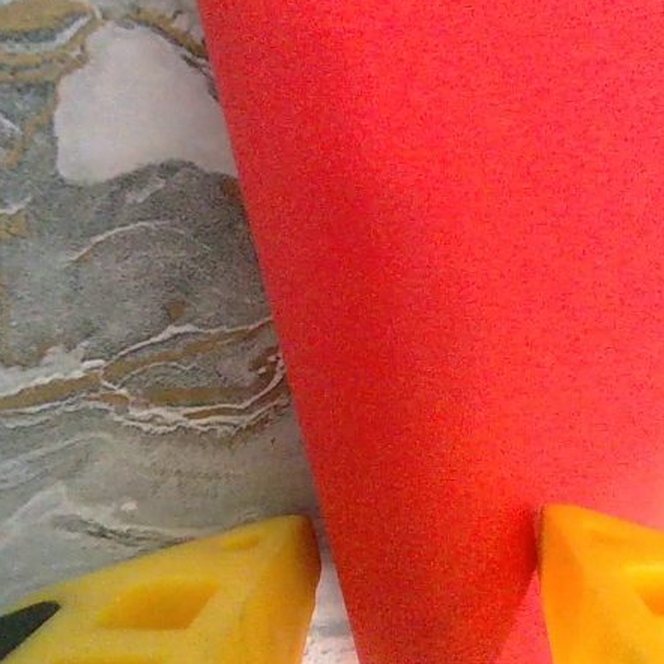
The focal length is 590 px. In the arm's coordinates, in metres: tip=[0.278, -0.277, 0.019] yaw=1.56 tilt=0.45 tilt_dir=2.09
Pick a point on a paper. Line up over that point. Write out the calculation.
Paper: pixel (493, 257)
Going straight down, the gripper lands at: (418, 539)
Gap right in the picture ≈ 0.012 m
Gap up in the picture ≈ 0.044 m
Picture right, in the arm's axes = (cos(yaw), sin(yaw)) = (cos(1.56), sin(1.56)) = (0.011, 1.000)
Picture up, in the arm's axes = (-sin(yaw), cos(yaw)) = (-1.000, 0.011)
Move = gap right × picture right + gap up × picture up = 0.012 × (0.011, 1.000) + 0.044 × (-1.000, 0.011) = (-0.044, 0.012) m
Goal = tip + move = (0.278, -0.277) + (-0.044, 0.012) = (0.234, -0.265) m
Distance to move = √((-0.044)² + 0.012²) = 0.046 m
Lined up before the move (within 0.02 m)? 0.046 ≥ 0.02, so no
